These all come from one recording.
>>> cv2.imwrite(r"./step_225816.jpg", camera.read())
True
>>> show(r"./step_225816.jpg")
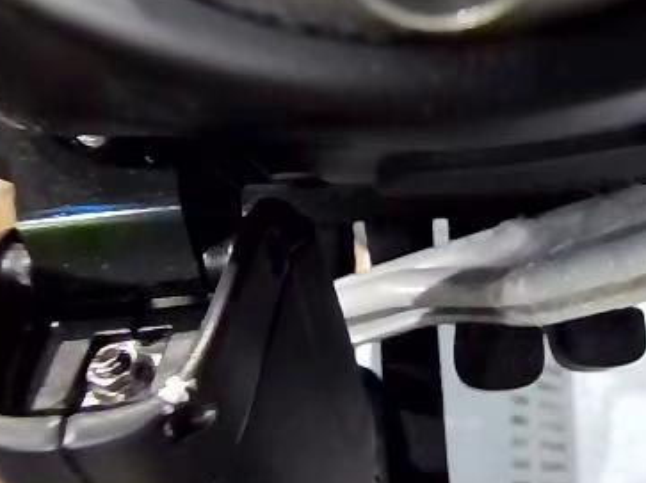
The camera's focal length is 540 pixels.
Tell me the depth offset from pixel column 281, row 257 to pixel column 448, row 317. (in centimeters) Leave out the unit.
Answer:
3.3
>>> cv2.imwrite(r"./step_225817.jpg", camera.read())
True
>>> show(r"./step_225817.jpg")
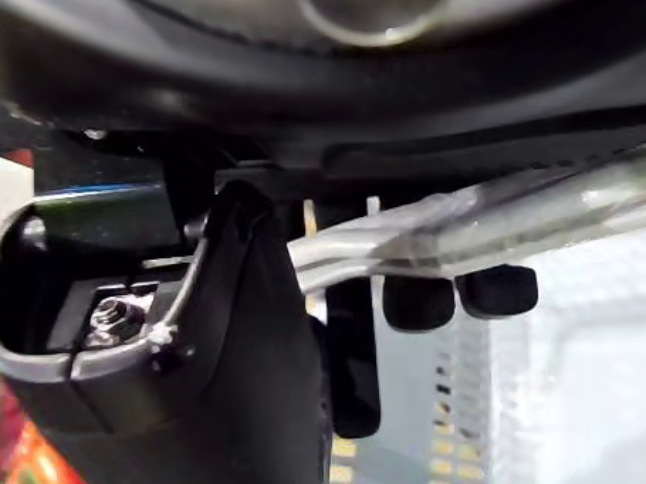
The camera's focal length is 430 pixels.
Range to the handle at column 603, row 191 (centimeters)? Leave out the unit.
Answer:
7.4
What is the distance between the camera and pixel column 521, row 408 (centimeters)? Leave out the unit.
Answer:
30.1
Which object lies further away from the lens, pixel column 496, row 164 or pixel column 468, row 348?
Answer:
pixel column 468, row 348
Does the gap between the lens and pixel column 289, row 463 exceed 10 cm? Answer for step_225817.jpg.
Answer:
No
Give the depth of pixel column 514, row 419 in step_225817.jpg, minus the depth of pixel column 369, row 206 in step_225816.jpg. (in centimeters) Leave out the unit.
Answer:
21.7
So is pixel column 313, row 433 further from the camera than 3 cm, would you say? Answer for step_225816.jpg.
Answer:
Yes
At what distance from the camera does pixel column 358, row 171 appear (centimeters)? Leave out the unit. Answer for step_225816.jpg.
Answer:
6.5
